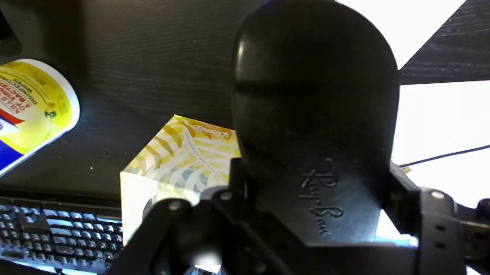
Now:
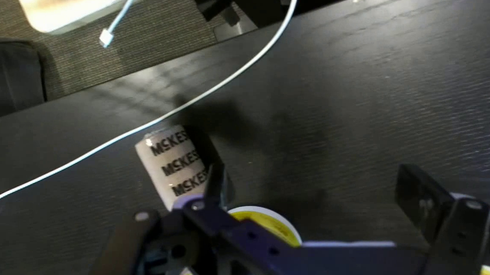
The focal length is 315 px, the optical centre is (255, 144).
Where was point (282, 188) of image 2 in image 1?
[56, 48]
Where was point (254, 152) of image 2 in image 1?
[28, 12]
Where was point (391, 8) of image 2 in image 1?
out of view
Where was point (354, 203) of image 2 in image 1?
[112, 69]
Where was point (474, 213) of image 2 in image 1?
on the gripper
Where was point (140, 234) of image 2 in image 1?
on the gripper
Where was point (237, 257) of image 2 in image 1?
on the gripper
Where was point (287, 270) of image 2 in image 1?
on the gripper
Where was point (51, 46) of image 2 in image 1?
out of view
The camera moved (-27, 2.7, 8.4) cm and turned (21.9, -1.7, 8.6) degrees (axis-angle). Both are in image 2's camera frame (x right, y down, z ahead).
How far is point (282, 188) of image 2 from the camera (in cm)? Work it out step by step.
Match in image 1: (56, 48)
Lens distortion: small
With the camera's turn undone = (56, 48) rotated by (-21.9, 1.7, -8.6) degrees = (71, 200)
Parallax in x = 71 − 282 = -211 px
Pixels from centre = 71 − 255 = -184 px
Depth = (focal length × move right − pixels from centre × move ahead) ÷ parallax = (315 × (-27) − (-184) × 8.4) ÷ (-211) = (-8505 − (-1545.6)) ÷ (-211) = -6959.4 ÷ (-211) = 33.0 cm
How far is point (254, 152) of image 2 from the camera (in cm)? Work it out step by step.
Match in image 1: (28, 12)
Lens distortion: small
With the camera's turn undone = (28, 12) rotated by (-21.9, 1.7, -8.6) degrees = (48, 171)
Parallax in x = 48 − 254 = -206 px
Pixels from centre = 48 − 255 = -207 px
Depth = (focal length × move right − pixels from centre × move ahead) ÷ parallax = (315 × (-27) − (-207) × 8.4) ÷ (-206) = (-8505 − (-1738.8)) ÷ (-206) = -6766.2 ÷ (-206) = 32.8 cm
